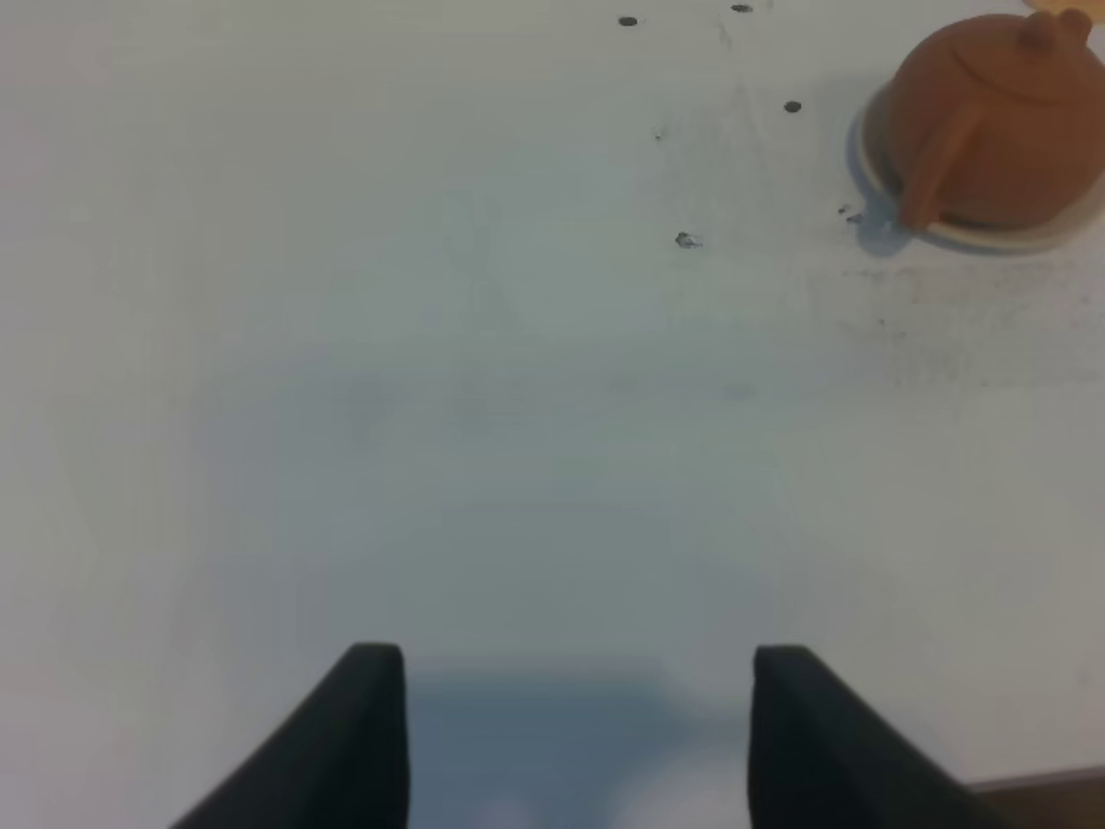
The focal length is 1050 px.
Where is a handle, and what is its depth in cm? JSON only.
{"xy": [919, 208], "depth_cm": 42.5}
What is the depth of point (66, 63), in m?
0.49
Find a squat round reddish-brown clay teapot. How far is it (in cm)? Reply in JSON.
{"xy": [995, 104], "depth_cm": 39.6}
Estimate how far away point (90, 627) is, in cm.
34.4
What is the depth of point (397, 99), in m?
0.48
